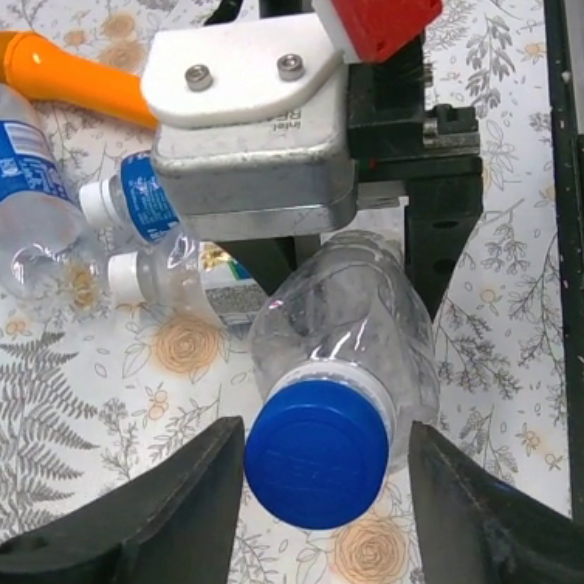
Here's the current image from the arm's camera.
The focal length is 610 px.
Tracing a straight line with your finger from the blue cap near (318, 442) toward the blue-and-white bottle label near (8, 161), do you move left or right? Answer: Left.
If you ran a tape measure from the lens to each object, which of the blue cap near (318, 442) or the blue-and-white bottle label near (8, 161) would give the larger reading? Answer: The blue-and-white bottle label.
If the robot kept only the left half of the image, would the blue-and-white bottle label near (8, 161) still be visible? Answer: Yes.
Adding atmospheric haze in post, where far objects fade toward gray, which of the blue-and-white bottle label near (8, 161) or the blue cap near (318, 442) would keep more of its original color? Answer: The blue cap.
